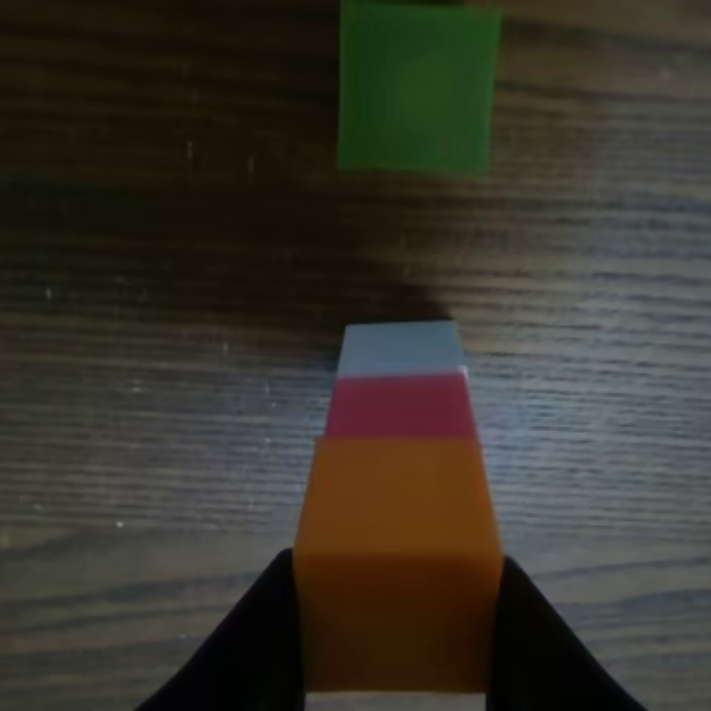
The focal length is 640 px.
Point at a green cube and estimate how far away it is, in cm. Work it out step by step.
Position in the image: (419, 89)
Opposite edges: (341, 83), (495, 89)
Size in pixels = sqrt((495 - 341)^2 + (89 - 83)^2) = 154 px
Real size ≈ 2.5 cm
Distance = focal length * real size / size in pixels = 640 * 2.5 / 154 = 10.4 cm
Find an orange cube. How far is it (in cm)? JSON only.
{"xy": [397, 496], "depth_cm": 8.7}
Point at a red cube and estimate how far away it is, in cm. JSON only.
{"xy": [401, 403], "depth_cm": 11.1}
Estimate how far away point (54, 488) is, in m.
0.166
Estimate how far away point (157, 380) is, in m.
0.154
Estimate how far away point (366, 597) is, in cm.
8.0
